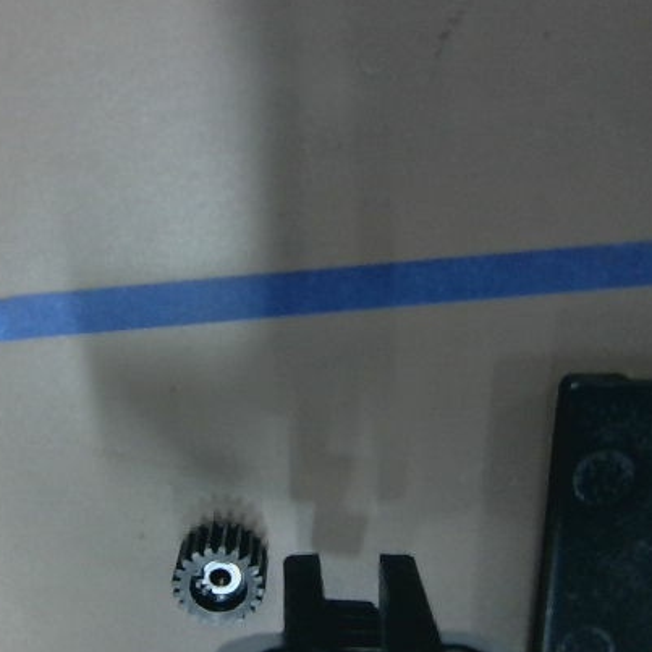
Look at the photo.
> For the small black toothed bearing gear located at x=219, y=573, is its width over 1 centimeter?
yes
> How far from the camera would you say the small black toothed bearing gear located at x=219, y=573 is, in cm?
roughly 17.7 centimeters
